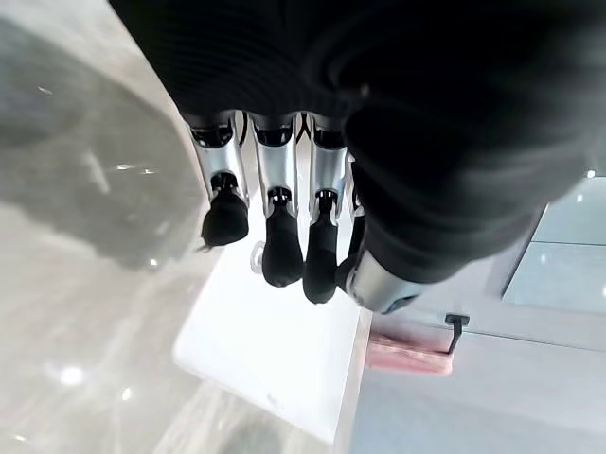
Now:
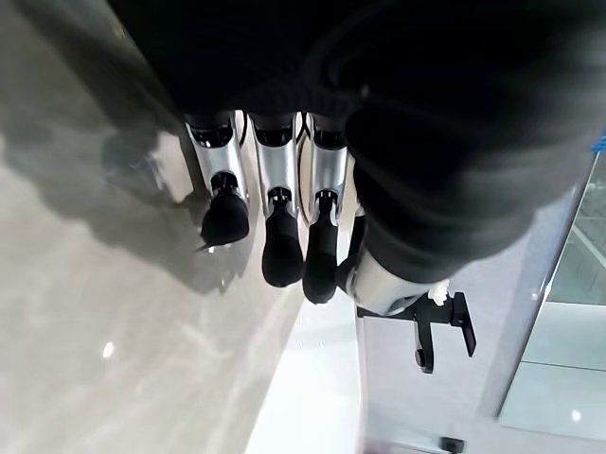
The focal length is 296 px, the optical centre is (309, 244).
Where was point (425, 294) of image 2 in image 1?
hidden
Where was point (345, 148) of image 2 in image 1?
on the gripper
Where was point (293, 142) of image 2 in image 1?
on the gripper
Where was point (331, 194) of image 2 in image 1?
on the gripper
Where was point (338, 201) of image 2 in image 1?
on the gripper
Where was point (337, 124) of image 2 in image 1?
on the gripper
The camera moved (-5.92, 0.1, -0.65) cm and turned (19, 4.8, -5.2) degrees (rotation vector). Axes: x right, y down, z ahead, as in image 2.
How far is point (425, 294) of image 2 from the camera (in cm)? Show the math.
Match in image 1: hidden, so can't triangulate
Estimated depth ~ 60.3 cm
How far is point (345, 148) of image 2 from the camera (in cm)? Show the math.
Match in image 1: it moves with the camera, so can't triangulate
Estimated depth ~ 12.8 cm
